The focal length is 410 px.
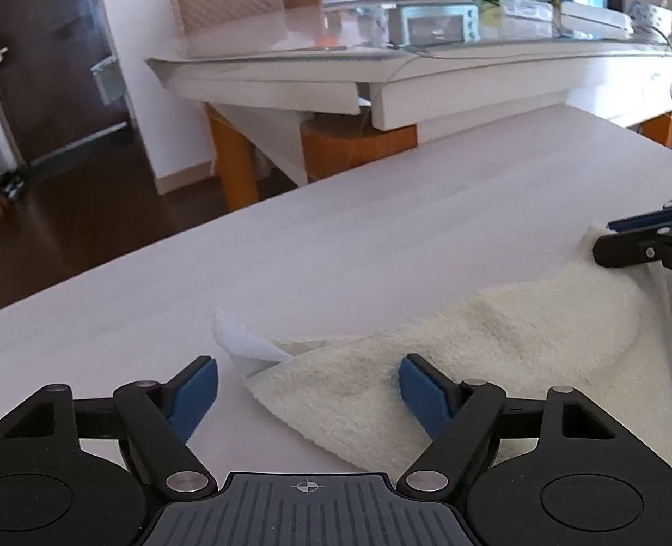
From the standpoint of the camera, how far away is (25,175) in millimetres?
2340

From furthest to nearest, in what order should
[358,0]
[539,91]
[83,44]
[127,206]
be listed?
[83,44], [127,206], [358,0], [539,91]

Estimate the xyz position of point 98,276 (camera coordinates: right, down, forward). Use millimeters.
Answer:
(-169, 3, 255)

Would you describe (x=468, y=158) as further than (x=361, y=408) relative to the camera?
Yes

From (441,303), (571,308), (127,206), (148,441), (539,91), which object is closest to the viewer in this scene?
(148,441)

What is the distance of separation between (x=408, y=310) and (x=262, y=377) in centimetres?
8.1

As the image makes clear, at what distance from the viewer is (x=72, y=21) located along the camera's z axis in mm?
2089

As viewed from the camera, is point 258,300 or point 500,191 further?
point 500,191

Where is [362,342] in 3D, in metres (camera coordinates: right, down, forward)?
(0.011, 0.028, 0.166)

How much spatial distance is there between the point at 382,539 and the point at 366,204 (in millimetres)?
255

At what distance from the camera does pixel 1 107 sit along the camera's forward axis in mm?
2115

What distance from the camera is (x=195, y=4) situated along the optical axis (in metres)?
1.177

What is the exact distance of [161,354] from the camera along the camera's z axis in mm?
196

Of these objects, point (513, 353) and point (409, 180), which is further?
point (409, 180)

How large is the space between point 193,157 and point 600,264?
70.93 inches

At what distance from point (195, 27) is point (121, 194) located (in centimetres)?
97.8

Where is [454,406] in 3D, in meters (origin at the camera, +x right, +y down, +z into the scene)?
(0.032, 0.036, 0.103)

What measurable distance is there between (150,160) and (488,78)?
1.686 metres

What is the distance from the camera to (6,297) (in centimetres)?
129.6

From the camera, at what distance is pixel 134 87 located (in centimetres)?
142.0

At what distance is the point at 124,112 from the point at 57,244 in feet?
5.083

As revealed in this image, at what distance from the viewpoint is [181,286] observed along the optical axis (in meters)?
0.237

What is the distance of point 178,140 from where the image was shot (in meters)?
1.648
